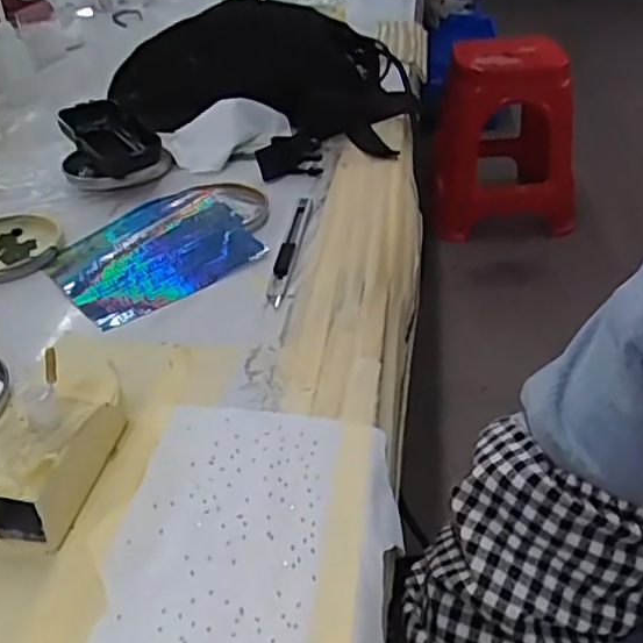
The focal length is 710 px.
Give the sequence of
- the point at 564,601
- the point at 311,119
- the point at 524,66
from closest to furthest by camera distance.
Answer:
the point at 564,601 < the point at 311,119 < the point at 524,66

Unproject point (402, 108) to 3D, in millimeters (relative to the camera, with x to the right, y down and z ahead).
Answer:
(71, -185, 614)

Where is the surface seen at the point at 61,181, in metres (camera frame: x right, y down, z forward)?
(-0.210, -0.113, 0.568)

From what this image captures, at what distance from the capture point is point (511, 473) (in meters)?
0.304

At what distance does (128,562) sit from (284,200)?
1.035 ft

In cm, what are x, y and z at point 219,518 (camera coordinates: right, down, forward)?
(-4.3, 8.3, 29.6)

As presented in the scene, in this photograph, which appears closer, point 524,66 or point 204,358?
point 204,358

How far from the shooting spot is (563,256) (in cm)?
205.8

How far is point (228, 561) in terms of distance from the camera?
0.914 feet

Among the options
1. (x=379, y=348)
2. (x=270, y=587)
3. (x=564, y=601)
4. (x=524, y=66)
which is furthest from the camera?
(x=524, y=66)

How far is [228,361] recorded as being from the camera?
1.250ft

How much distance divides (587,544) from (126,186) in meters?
0.428

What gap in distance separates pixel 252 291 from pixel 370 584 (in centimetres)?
21.6

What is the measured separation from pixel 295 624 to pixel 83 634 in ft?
0.255

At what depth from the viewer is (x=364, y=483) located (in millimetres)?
309

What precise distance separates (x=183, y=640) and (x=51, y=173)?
46.3cm

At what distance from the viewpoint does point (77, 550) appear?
0.288 meters

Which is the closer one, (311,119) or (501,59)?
(311,119)

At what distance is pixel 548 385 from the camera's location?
32.1 cm

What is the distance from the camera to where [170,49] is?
0.670 m

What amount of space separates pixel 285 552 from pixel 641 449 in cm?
14.4

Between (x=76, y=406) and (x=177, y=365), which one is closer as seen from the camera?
(x=76, y=406)

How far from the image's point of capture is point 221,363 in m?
0.381
